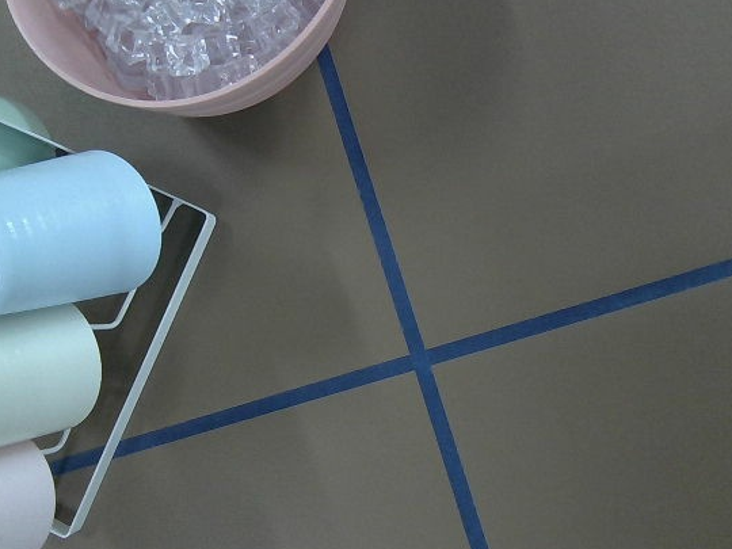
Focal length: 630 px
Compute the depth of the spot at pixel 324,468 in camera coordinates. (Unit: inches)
The camera is separated from the spot at pixel 324,468 by 15.1 in.

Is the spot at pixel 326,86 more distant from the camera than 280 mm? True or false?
true

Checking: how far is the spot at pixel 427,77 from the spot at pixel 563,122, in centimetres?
The actual distance between the spot at pixel 427,77 and the spot at pixel 563,122 is close to 8.6 cm.

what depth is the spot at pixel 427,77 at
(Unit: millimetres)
The estimated depth of the spot at pixel 427,77 from the camera is 395 mm.

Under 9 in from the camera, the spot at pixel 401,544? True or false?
false

